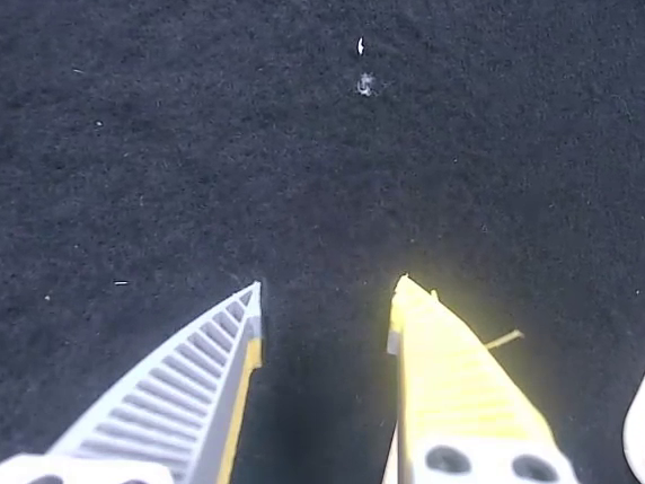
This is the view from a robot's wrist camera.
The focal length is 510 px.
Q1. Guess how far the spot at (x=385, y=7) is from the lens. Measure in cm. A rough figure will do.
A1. 21

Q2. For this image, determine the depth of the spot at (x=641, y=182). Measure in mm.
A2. 240

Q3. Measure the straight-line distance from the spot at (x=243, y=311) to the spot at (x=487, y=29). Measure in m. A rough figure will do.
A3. 0.18

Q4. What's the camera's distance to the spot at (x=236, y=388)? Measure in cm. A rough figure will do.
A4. 10

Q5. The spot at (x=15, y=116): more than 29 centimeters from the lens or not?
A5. nope

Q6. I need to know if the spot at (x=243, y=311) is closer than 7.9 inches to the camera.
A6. yep

